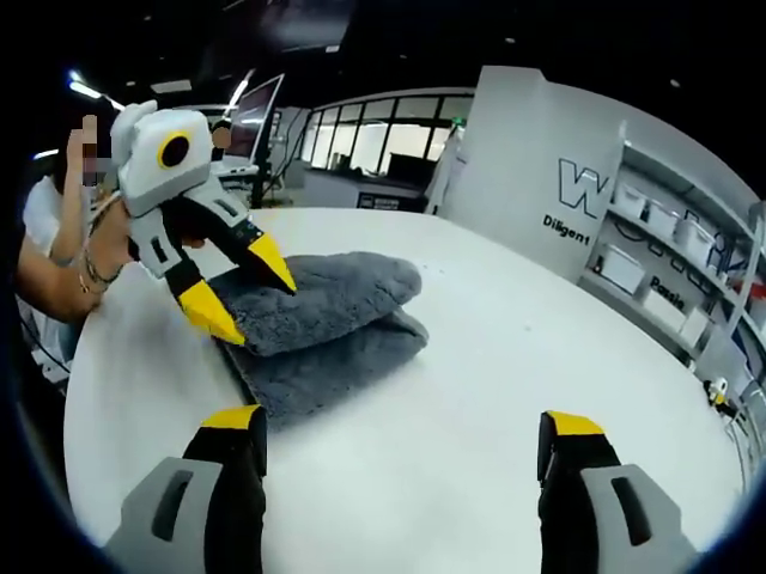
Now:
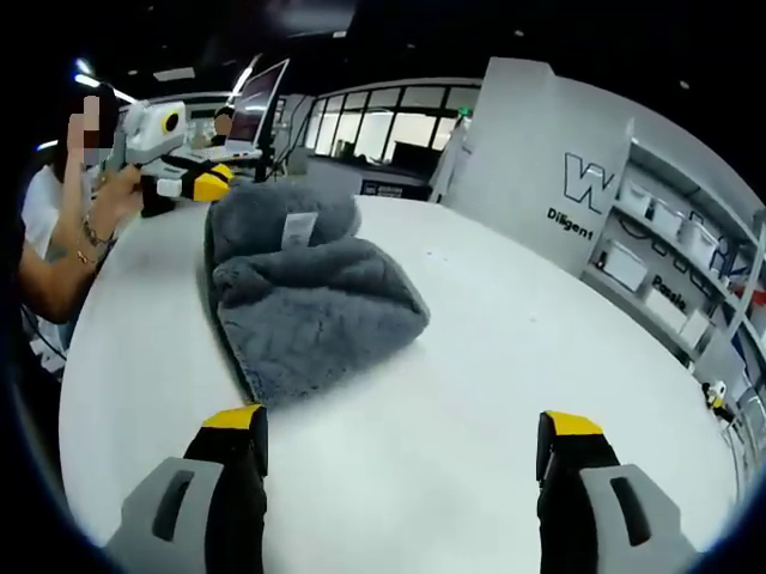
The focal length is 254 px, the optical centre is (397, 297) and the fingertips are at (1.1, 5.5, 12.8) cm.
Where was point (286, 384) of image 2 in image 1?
[293, 404]
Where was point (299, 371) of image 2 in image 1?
[306, 391]
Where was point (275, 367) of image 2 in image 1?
[283, 388]
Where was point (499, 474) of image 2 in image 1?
[499, 480]
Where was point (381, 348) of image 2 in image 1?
[383, 366]
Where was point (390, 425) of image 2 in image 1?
[393, 438]
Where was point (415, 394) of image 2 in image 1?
[417, 408]
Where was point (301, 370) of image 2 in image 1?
[307, 390]
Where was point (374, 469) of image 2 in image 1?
[377, 481]
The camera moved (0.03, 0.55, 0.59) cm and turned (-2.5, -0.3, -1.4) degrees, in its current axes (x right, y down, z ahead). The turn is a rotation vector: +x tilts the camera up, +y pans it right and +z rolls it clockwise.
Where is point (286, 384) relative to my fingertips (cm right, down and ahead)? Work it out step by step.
Same point in image 1: (293, 404)
Lens distortion: too large to triangulate
Depth by eye ≈ 15.0 cm
Right of the camera ≈ -7.3 cm
Down from the camera ≈ 5.8 cm
From the fingertips = (right, down, depth) − fingertips = (-7.3, 5.8, 15.0) − (1.1, 5.5, 12.8) = (-8.4, 0.3, 2.2) cm
Between the fingers? no
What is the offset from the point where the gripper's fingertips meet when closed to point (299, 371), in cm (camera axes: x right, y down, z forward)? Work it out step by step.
Same point in image 1: (306, 391)
Lens distortion: small
Corrected for the turn = (306, 391) rotated by (2.5, 0.3, 1.4) degrees = (307, 376)
Shift in x = 307 − 299 = 8 px, too small to triangulate
Depth by eye ≈ 16.0 cm
Right of the camera ≈ -6.7 cm
Down from the camera ≈ 5.1 cm
From the fingertips = (right, down, depth) − fingertips = (-6.7, 5.1, 16.0) − (1.1, 5.5, 12.8) = (-7.8, -0.4, 3.2) cm
Between the fingers? no
